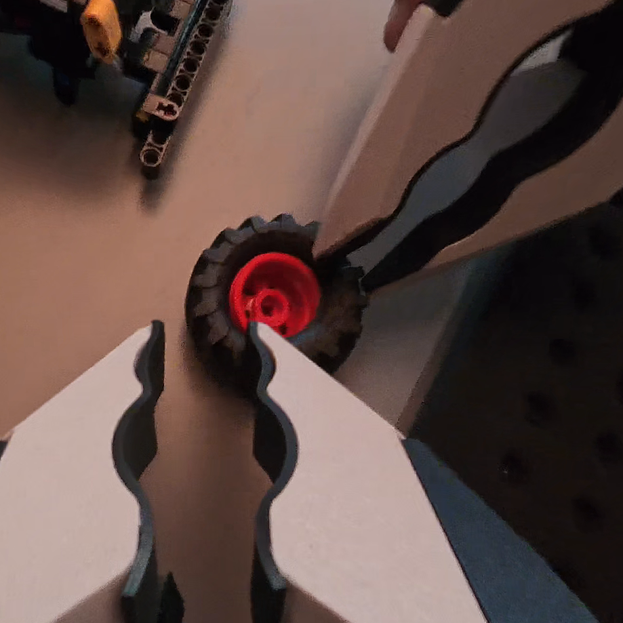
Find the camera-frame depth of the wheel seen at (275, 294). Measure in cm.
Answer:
16.9
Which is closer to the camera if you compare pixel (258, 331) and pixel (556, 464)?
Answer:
pixel (258, 331)
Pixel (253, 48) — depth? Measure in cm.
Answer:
23.3
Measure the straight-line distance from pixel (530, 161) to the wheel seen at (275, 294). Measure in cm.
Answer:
7.2
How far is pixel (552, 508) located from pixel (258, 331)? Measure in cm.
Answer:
10.6
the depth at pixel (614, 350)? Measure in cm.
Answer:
19.6
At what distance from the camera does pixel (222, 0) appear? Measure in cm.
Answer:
21.8
